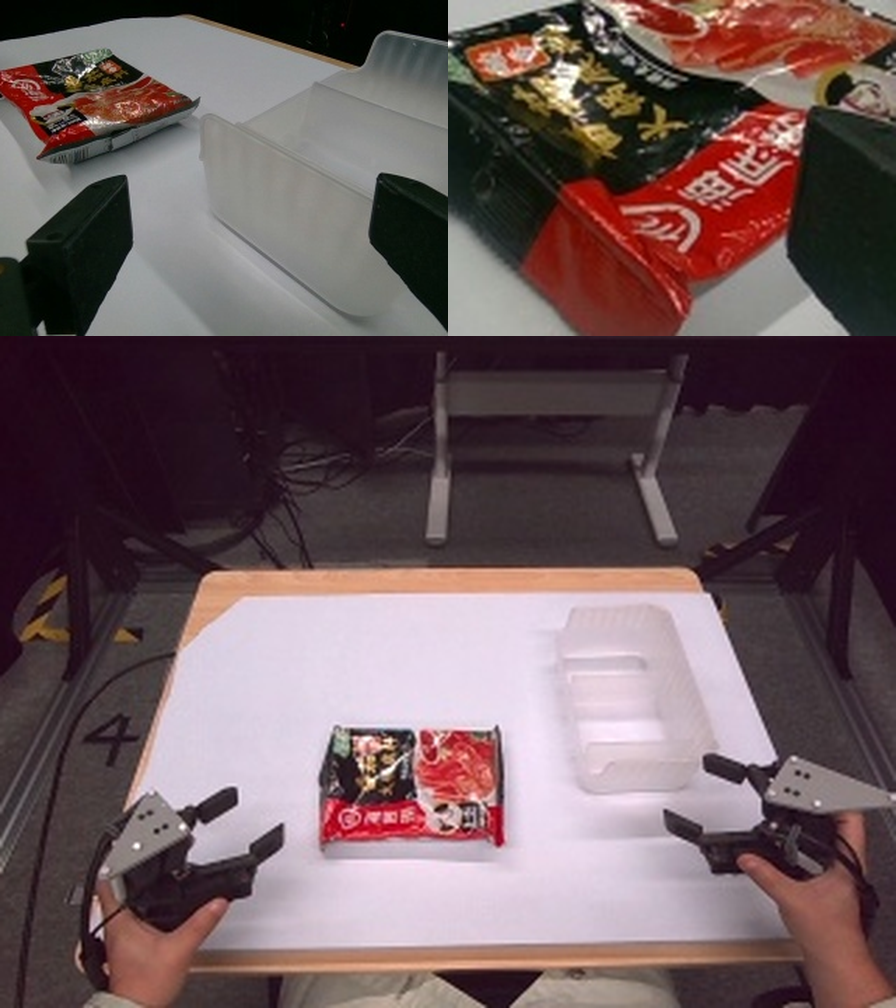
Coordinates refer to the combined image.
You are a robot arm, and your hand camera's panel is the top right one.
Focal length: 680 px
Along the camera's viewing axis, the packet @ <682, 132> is 25.0 centimetres out.
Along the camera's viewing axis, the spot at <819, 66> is 28.0 centimetres out.
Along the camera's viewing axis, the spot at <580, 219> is 19.2 centimetres out.
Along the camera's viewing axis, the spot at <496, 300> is 19.8 centimetres out.
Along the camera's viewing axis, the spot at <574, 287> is 19.6 centimetres out.
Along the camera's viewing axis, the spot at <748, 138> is 24.8 centimetres out.
